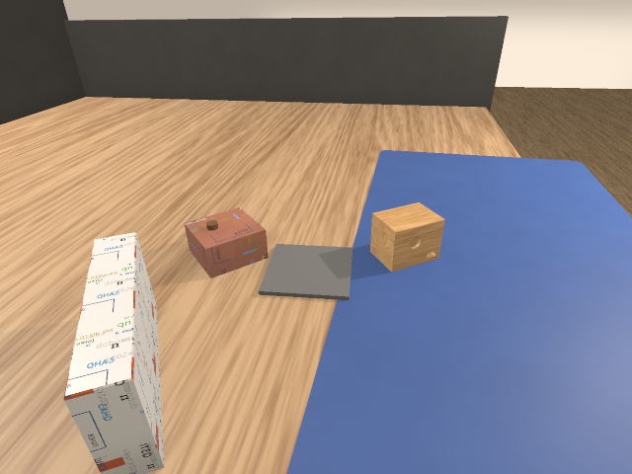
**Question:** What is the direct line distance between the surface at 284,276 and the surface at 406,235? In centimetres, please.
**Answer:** Around 13.3 centimeters

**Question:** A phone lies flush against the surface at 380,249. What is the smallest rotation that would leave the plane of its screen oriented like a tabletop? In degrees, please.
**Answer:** Around 90°

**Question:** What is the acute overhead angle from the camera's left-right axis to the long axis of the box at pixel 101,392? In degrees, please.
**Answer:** Around 70°

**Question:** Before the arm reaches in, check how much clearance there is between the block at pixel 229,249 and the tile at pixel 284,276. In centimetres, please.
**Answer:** Around 0.5 centimeters

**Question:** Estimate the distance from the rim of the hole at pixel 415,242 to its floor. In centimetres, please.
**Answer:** Around 0.4 centimeters

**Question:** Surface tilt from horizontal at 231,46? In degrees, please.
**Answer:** Around 90°

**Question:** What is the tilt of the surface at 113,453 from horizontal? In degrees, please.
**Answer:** Around 90°

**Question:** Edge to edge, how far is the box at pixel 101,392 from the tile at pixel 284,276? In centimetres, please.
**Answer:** Around 9.7 centimeters

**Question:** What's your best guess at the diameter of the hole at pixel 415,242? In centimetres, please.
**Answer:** Around 1.5 centimeters

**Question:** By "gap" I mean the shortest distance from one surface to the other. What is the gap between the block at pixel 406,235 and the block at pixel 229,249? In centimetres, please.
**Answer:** Around 11.8 centimeters

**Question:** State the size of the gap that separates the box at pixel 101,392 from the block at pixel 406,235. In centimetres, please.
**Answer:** Around 23.6 centimeters

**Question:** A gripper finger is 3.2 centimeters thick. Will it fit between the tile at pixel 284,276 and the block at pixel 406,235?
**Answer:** No

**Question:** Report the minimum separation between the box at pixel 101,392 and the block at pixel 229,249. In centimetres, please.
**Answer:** Around 6.2 centimeters

